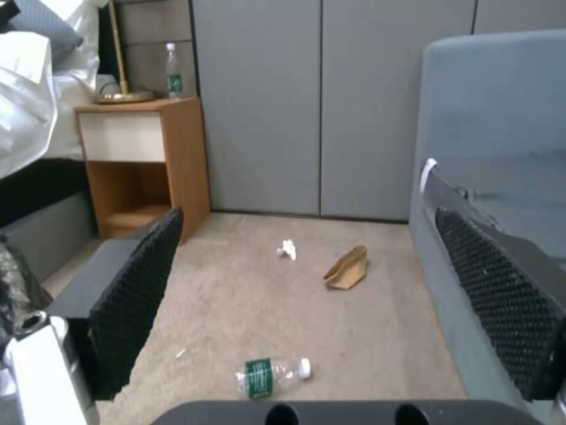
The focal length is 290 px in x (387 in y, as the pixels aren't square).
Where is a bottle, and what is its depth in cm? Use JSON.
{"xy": [264, 376], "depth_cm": 65.7}
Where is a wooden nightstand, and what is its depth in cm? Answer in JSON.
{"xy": [142, 148], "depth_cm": 113.6}
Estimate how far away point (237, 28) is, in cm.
125.1
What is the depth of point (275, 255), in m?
1.18
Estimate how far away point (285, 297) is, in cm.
95.6
